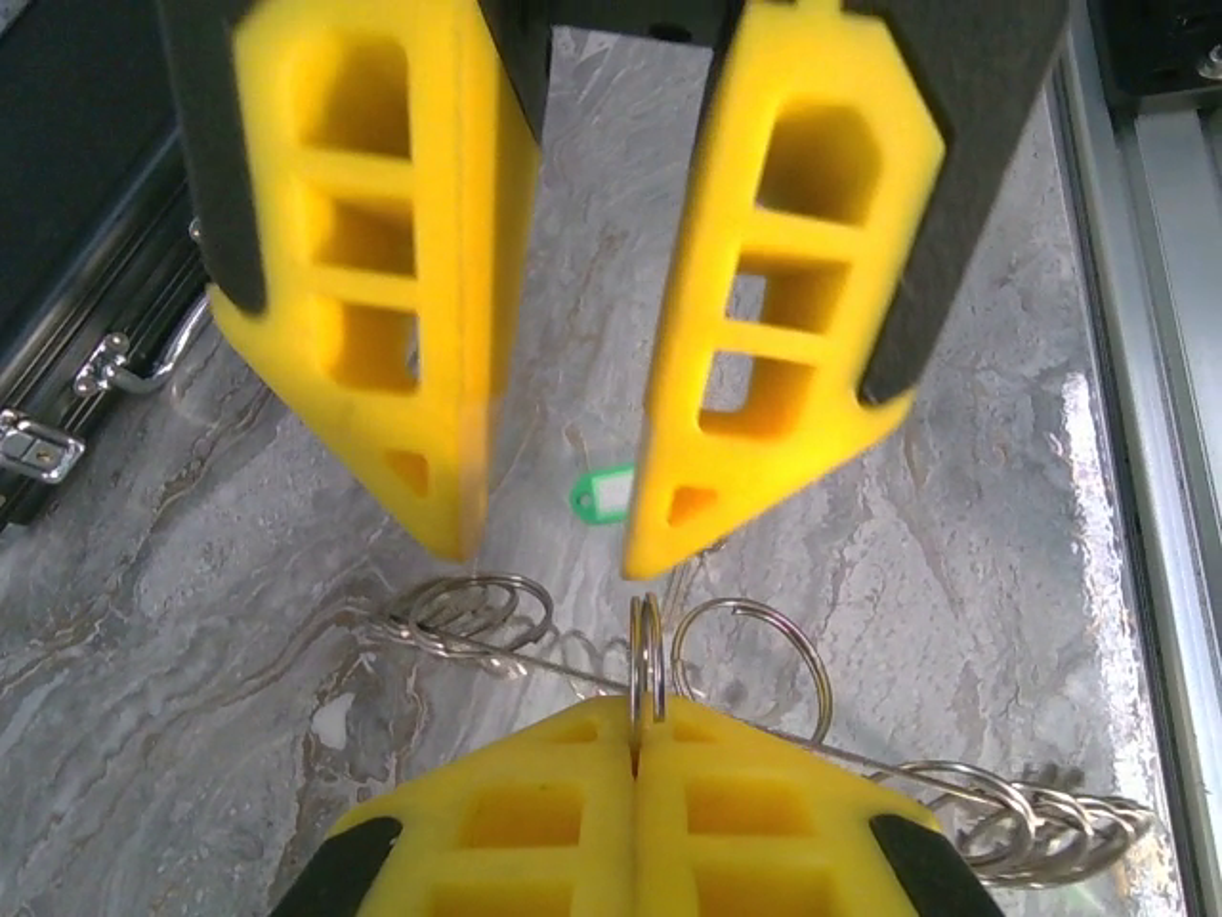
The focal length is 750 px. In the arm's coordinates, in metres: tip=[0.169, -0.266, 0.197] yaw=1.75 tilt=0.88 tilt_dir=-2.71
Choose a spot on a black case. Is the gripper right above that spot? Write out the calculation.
Black case: pixel (100, 258)
Going straight down, the gripper lands at: (785, 760)
Error right in the picture ≈ -0.291 m
Error up in the picture ≈ 0.216 m
Picture right, in the arm's axes = (cos(yaw), sin(yaw)) = (cos(1.75), sin(1.75)) = (-0.178, 0.984)
Picture up, in the arm's axes = (-sin(yaw), cos(yaw)) = (-0.984, -0.178)
Move = error right * picture right + error up * picture up = -0.291 * (-0.178, 0.984) + 0.216 * (-0.984, -0.178) = (-0.161, -0.325) m
New position = tip + move = (0.169, -0.266) + (-0.161, -0.325) = (0.008, -0.591) m
Distance to move = sqrt((-0.161)^2 + (-0.325)^2) = 0.363 m
Lined up (within 0.02 m)? 0.363 >= 0.02, so no
